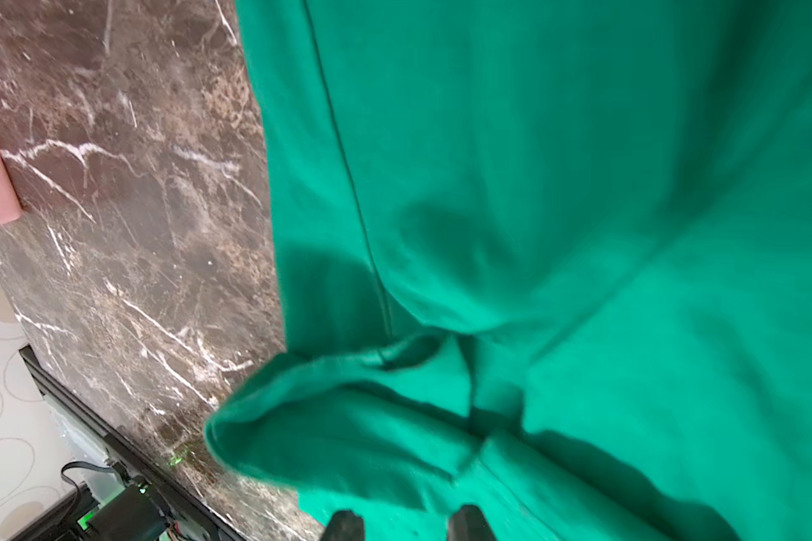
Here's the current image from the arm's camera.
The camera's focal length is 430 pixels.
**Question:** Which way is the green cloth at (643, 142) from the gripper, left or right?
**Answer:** right

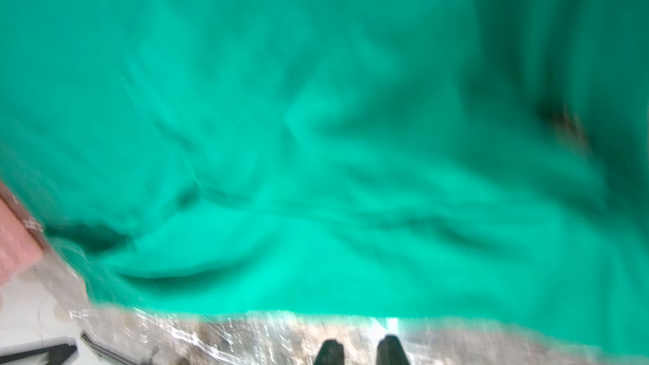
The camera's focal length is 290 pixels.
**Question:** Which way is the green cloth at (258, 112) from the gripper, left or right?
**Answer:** left

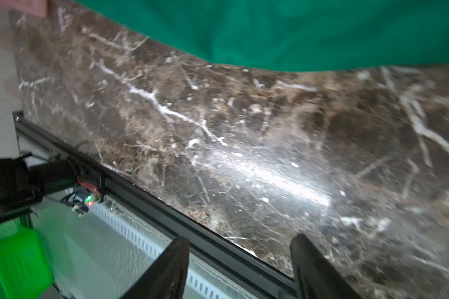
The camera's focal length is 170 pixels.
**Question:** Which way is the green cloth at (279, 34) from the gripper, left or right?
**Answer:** right

